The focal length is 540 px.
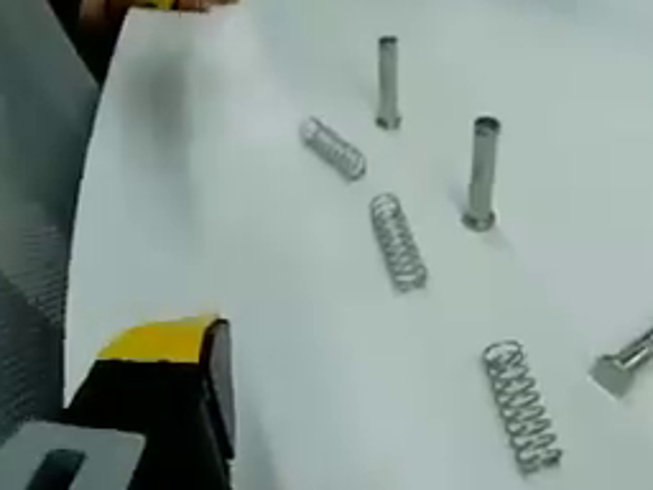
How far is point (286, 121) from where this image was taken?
0.35 m

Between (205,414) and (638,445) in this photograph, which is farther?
(638,445)

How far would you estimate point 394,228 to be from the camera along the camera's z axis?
0.862 feet

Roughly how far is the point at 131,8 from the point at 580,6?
1.715 feet

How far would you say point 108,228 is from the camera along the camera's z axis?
0.29 meters

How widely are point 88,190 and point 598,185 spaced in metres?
0.30

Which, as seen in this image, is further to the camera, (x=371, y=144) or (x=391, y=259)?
(x=371, y=144)

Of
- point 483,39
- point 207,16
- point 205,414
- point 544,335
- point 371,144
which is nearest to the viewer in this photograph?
point 205,414

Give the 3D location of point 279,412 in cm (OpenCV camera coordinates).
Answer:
(-2.1, 6.4, 20.1)

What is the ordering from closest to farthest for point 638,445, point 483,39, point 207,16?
point 638,445 < point 483,39 < point 207,16

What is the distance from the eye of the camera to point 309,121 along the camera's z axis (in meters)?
0.33

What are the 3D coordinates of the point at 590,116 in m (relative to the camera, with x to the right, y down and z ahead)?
(0.181, -0.086, 0.332)

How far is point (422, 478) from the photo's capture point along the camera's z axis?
0.574ft

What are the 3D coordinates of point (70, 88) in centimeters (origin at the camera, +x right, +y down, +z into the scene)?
(-20.9, -10.2, 38.1)

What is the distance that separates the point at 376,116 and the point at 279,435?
0.21 metres

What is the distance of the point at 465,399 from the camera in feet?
0.64

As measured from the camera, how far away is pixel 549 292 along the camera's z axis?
22.7cm

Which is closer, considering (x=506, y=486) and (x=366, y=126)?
(x=506, y=486)

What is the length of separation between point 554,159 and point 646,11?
1.197 feet

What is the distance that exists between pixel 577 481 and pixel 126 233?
237 mm

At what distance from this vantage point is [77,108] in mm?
382

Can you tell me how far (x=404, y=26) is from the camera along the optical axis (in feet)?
1.56

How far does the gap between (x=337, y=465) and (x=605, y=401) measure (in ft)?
0.33
